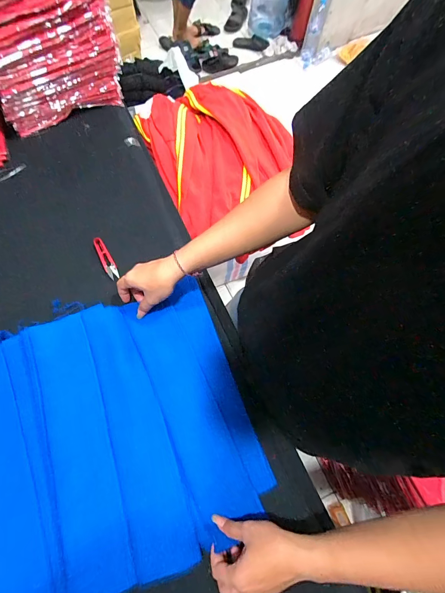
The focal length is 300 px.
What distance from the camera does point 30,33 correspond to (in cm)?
57.2

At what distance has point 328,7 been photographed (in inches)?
72.32

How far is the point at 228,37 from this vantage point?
2.21 meters

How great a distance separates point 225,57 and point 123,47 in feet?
3.66

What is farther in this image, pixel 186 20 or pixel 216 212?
pixel 186 20

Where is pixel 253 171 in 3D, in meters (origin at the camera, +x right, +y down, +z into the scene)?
(0.085, -0.401, 1.009)

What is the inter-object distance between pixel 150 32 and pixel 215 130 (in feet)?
6.13

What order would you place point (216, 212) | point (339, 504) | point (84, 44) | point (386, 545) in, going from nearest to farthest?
point (386, 545)
point (84, 44)
point (216, 212)
point (339, 504)

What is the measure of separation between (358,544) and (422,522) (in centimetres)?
7.4

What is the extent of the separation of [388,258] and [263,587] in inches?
19.82

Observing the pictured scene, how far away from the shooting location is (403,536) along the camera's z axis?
1.218ft

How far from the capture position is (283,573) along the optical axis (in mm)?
383

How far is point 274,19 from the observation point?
2.17 m

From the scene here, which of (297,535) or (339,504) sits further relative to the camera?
(339,504)

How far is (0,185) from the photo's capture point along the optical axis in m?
0.67

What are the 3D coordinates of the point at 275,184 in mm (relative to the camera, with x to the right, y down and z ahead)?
(70, -162, 460)

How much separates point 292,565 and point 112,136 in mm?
941

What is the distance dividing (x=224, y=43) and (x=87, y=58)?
1988 millimetres

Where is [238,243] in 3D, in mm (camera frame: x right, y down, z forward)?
(18, -82, 482)

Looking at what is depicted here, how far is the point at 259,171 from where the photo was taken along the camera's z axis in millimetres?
1017

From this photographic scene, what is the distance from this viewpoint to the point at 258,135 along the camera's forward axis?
101.7cm

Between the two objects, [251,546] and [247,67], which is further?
[247,67]

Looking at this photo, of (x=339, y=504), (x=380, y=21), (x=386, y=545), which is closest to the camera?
(x=386, y=545)
